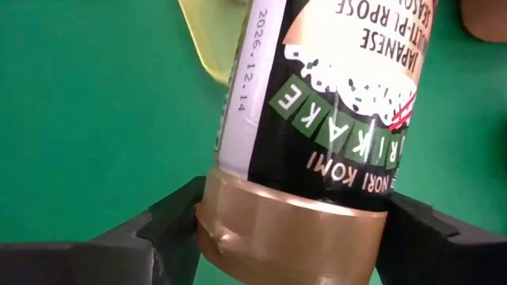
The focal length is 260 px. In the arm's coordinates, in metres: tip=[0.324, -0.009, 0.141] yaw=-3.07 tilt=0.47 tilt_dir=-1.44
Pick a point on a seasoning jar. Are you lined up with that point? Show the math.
Seasoning jar: at (333, 94)
Going straight down, the gripper lands at: (282, 187)
Error right in the image ≈ 0.009 m
Error up in the image ≈ 0.025 m
Image right, in the arm's axes = (cos(yaw), sin(yaw)) = (cos(-3.07), sin(-3.07)) = (-0.997, -0.072)
Image up, in the arm's axes = (-sin(yaw), cos(yaw)) = (0.072, -0.997)
Move = error right × image right + error up × image up = 0.009 × (-0.997, -0.072) + 0.025 × (0.072, -0.997) = (-0.007, -0.026) m
Target = tip + move = (0.324, -0.009) + (-0.007, -0.026) = (0.317, -0.035) m
Distance to move = √((-0.007)² + (-0.026)²) = 0.027 m
Lined up (within 0.02 m)? 0.027 ≥ 0.02, so no
